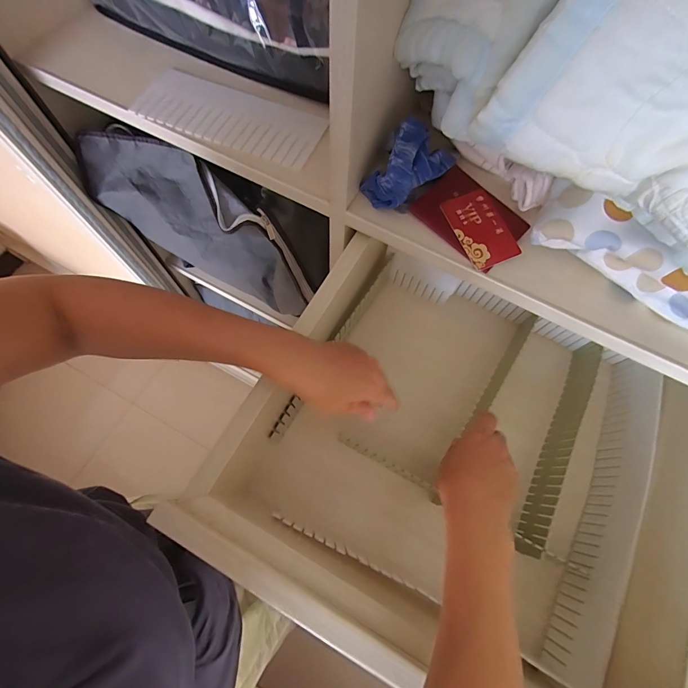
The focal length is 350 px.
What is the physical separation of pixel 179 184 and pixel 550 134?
55.9 cm

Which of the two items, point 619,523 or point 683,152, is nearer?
point 683,152

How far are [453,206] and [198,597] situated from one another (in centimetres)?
50.4

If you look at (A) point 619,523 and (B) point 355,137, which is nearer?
(B) point 355,137

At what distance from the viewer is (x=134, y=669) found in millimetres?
236

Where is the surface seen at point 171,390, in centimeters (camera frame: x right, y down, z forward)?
(-66.1, 17.8, 133.6)

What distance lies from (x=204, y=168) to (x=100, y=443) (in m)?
1.22

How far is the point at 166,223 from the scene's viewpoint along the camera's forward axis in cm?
59.9

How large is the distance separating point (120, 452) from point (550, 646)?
1408 mm

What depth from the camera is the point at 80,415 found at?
1.29 meters

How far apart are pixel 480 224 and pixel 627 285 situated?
0.491ft

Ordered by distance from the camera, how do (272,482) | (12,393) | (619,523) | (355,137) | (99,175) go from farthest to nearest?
(12,393), (99,175), (272,482), (619,523), (355,137)

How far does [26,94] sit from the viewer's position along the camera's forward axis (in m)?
0.46

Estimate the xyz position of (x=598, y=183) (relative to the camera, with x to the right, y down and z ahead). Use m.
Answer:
(0.172, -0.108, 0.236)

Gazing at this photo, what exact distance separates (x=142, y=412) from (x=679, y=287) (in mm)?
1510

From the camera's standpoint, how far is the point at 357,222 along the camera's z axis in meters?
0.39

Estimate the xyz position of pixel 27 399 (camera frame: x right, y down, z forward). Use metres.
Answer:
(-1.136, 0.199, 1.251)

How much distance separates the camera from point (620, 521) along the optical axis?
0.40 metres

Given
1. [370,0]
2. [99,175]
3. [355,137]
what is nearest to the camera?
[370,0]

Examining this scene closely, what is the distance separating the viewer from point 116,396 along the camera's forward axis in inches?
52.17

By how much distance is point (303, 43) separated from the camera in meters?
0.39

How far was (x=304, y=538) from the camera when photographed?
36.3cm
